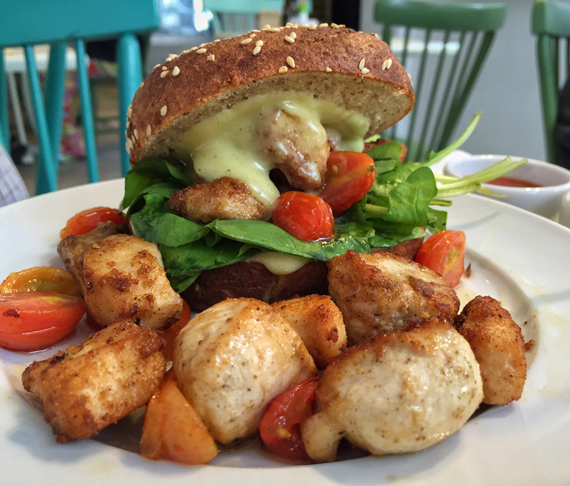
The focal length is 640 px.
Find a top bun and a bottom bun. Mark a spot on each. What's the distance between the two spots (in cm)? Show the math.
Top bun: at (265, 72), depth ≈ 22.2 cm
Bottom bun: at (267, 282), depth ≈ 24.0 cm
Difference in the image plane ≈ 7.4 cm
Depth difference = 24.0 - 22.2 = 1.8 cm
Distance = √(difference in the image plane² + depth difference²) = √(7.4² + 1.8²) = 7.6 cm
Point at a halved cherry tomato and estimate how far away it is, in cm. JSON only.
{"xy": [175, 429], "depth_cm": 16.5}
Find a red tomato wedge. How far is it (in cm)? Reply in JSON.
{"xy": [289, 421], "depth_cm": 17.3}
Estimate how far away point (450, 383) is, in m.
0.164
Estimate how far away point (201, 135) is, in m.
0.241
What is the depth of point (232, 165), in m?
0.239
